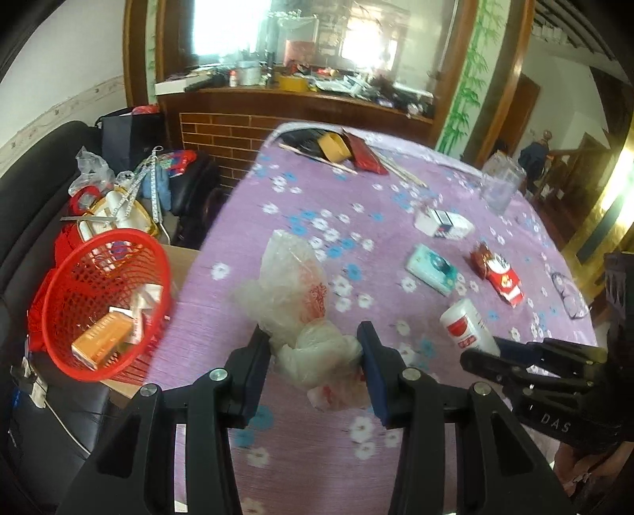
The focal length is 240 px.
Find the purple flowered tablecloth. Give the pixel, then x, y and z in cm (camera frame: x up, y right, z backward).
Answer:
(317,456), at (-17.1, 0.2, -16.8)

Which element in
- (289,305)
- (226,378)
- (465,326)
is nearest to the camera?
(226,378)

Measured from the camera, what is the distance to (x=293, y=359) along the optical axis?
0.093 meters

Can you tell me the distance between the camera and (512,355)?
0.141 metres

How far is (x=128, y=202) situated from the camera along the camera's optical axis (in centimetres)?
62.5

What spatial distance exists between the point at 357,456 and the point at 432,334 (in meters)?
0.168

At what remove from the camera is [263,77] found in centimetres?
76.8

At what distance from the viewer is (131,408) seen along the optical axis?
50 mm

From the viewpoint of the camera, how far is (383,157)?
0.579m

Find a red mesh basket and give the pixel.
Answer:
[99, 297]

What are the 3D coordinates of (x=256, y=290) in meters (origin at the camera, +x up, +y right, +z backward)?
(-0.012, -0.027, -0.109)

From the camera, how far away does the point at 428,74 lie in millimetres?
703

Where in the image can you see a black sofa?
(40, 178)

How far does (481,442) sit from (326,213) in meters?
0.369

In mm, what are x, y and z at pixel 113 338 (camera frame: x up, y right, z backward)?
(-95, -258, -221)

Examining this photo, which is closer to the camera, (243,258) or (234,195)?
(243,258)

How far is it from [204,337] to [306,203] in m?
0.267

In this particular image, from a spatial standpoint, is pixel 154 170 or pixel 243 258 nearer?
pixel 243 258

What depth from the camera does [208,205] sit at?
0.970 metres

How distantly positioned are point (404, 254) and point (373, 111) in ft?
2.162
